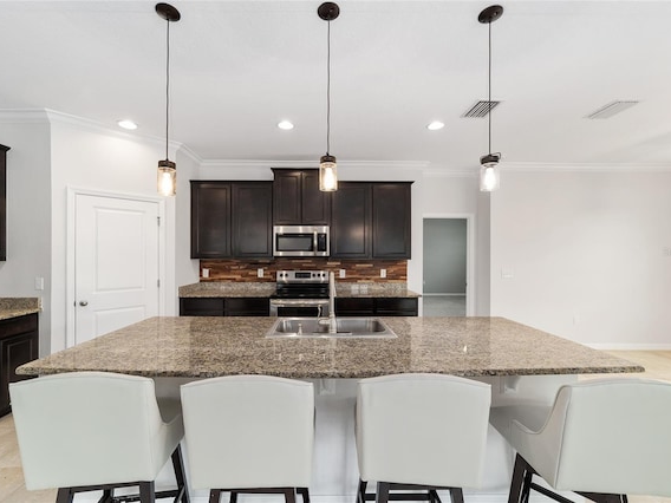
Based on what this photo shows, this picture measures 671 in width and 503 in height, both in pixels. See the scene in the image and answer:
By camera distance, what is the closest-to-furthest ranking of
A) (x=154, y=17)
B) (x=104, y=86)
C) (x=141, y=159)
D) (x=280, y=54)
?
(x=154, y=17), (x=280, y=54), (x=104, y=86), (x=141, y=159)

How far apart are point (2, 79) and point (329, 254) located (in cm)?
329

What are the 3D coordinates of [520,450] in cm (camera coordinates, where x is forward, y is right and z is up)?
(150, 77, -83)

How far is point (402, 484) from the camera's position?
135cm

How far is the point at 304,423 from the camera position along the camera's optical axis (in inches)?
49.2

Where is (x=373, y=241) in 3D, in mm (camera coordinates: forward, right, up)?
(4544, 485, 128)

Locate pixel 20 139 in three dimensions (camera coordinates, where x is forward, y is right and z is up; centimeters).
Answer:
(308, -279, 99)

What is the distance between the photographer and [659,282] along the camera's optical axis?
16.9 feet

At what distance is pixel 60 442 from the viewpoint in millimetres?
1229

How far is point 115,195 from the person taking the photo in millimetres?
3448

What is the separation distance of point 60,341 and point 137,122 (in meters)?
2.12

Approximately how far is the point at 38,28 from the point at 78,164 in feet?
5.16

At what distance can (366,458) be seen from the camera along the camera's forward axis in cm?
130

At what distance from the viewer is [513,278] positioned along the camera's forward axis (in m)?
5.10

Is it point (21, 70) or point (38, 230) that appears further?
point (38, 230)

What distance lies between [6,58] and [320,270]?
11.5ft

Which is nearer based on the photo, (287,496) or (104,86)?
(287,496)

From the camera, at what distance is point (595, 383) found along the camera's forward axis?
125 cm

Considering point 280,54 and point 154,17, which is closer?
point 154,17

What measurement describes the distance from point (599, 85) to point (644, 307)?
4059 millimetres

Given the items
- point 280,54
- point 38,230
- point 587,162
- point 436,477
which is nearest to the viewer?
point 436,477

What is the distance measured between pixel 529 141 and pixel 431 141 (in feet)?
3.58

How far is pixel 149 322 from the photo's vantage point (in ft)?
7.80
